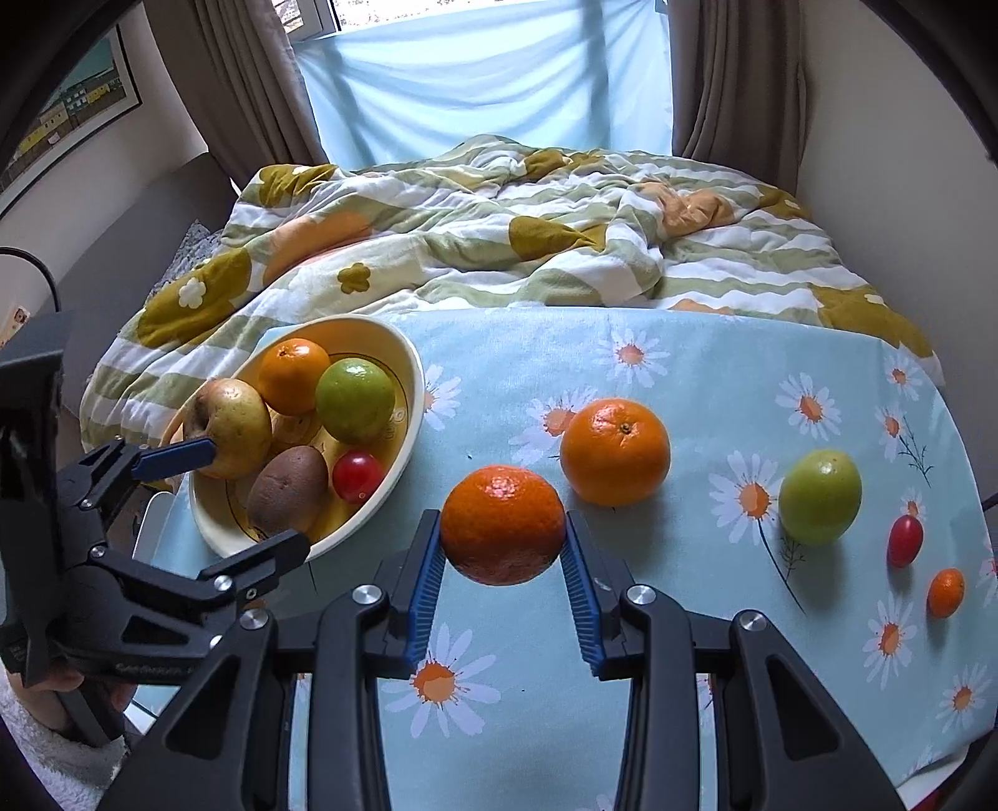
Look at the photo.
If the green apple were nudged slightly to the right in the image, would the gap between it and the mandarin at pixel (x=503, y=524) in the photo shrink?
no

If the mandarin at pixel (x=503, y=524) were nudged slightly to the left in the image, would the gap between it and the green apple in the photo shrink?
no

